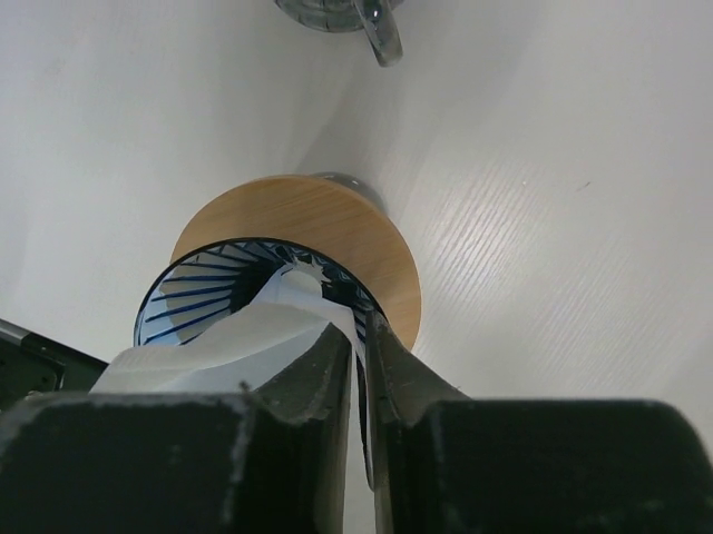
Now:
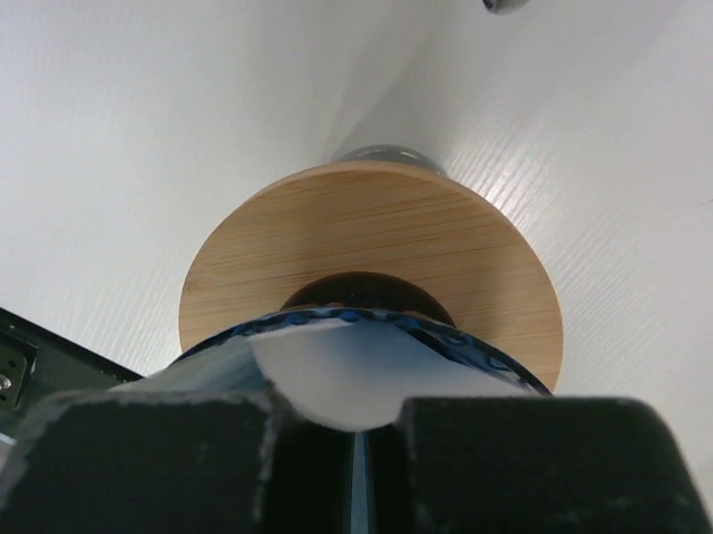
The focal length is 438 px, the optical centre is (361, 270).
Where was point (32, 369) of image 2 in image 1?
[61, 384]
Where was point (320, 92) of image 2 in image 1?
[274, 137]
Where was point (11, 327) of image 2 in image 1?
[43, 349]
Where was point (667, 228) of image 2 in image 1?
[557, 213]
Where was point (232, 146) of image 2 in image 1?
[212, 184]
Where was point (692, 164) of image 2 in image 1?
[564, 161]
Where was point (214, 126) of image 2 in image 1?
[197, 170]
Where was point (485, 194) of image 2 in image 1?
[410, 201]
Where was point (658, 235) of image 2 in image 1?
[552, 219]
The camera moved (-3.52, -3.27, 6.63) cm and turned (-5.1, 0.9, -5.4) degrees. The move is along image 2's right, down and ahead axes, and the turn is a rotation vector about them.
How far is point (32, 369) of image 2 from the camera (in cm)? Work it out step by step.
In image 1: (61, 384)
Lens distortion: small
Without the rotation = (61, 384) rotated by (5.1, -0.9, 5.4) degrees = (48, 316)
Shift in y = 316 - 369 = -53 px
Pixels from centre = 316 - 270 = 46 px
Depth = (focal length * move down - pixels from centre * move ahead) / shift = (438 * (-3.27) - 46 * 6.63) / (-53) = (-1432.26 - 304.98) / (-53) = -1737.24 / (-53) = 32.8 cm
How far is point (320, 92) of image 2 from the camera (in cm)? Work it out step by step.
In image 1: (274, 137)
Lens distortion: small
Without the rotation = (274, 137) rotated by (5.1, -0.9, 5.4) degrees = (279, 84)
Shift in x = 279 - 320 = -41 px
Pixels from centre = 279 - 361 = -82 px
Depth = (focal length * move right - pixels from centre * move ahead) / shift = (438 * (-3.52) - (-82) * 6.63) / (-41) = (-1541.76 - (-543.66)) / (-41) = -998.1 / (-41) = 24.3 cm
